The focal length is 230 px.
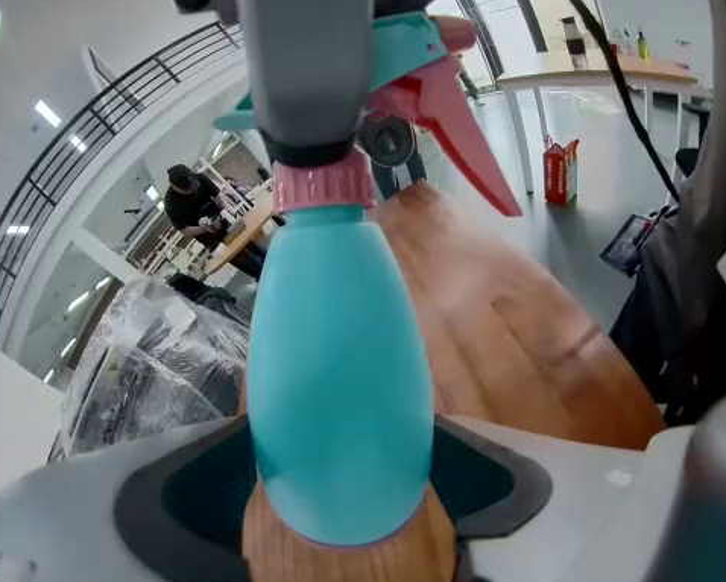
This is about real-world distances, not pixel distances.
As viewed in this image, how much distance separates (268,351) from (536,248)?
1382 millimetres

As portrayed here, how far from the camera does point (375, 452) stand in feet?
0.18

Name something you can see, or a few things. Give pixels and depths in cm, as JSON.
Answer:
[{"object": "teal spray bottle", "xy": [340, 377], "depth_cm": 5.6}]

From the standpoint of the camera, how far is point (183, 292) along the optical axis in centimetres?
121.4

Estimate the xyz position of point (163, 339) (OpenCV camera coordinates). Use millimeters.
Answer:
(-487, 115, 437)

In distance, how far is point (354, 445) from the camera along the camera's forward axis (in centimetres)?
5.5

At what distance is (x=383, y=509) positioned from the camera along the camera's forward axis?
57 mm

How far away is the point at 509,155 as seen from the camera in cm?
163.6

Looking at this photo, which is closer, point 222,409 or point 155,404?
point 155,404

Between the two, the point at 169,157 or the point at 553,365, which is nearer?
the point at 553,365

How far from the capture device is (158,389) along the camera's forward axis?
35.3 centimetres

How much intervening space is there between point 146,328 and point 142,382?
5.05 inches

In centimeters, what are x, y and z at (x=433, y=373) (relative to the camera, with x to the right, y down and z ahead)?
(8.8, 10.0, 26.8)

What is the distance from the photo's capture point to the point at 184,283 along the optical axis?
3.995 feet

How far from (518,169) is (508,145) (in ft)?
1.67

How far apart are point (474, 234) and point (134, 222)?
4.99m

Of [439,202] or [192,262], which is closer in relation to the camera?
[439,202]

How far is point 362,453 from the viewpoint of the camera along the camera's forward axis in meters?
0.06
